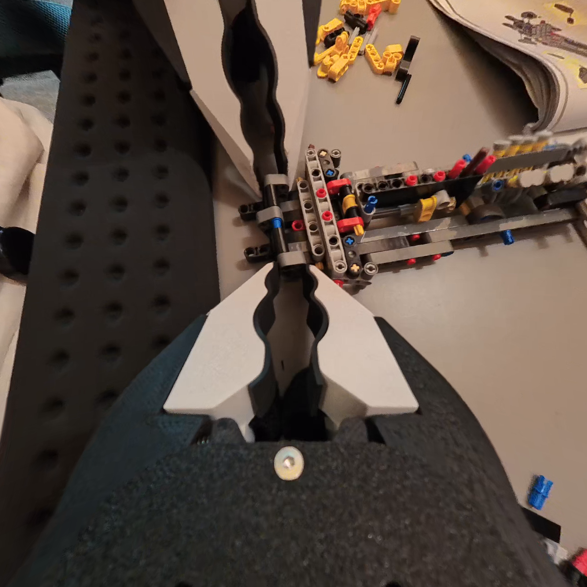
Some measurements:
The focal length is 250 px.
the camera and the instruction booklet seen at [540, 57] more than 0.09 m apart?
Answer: yes
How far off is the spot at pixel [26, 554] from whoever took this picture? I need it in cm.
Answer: about 9.8 cm
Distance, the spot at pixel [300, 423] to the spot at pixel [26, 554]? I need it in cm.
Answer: about 12.1 cm
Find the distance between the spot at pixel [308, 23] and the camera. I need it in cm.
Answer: about 12.6 cm
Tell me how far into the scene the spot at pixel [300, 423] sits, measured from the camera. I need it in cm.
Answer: about 13.4 cm
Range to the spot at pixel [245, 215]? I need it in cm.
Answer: about 16.0 cm
